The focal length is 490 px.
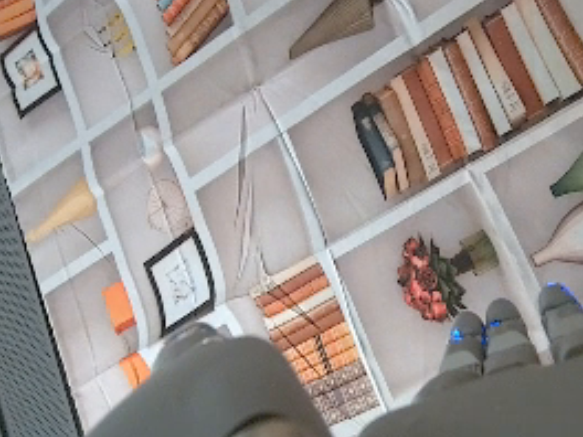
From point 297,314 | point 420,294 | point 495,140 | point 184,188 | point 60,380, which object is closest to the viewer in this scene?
point 495,140

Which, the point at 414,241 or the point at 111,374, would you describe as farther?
the point at 111,374

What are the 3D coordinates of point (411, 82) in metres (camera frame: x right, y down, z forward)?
(0.142, -0.144, 0.558)

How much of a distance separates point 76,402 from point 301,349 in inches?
14.74

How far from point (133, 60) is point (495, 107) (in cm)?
52.3

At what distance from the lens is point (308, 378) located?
0.594m

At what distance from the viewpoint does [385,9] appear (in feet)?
1.879

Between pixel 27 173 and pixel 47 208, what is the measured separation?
0.069 metres

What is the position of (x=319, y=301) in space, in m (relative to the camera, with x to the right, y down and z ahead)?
(0.037, 0.093, 0.592)

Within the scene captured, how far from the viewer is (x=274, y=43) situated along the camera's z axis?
2.164 feet

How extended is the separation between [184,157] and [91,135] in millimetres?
176

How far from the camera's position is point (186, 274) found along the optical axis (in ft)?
2.272

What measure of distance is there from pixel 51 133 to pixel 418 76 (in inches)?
22.67

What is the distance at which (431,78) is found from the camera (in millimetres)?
546

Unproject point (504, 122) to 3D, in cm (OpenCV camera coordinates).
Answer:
(22.7, -9.4, 49.2)

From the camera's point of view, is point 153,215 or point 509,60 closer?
point 509,60

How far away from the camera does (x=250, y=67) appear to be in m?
0.671

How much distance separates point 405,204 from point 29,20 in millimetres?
674

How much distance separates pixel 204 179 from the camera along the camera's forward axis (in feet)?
2.260

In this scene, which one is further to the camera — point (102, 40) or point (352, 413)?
point (102, 40)

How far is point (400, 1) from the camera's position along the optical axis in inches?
22.16

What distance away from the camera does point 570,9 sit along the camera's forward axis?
475 mm

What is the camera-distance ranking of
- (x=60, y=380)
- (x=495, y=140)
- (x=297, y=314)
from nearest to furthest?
1. (x=495, y=140)
2. (x=297, y=314)
3. (x=60, y=380)
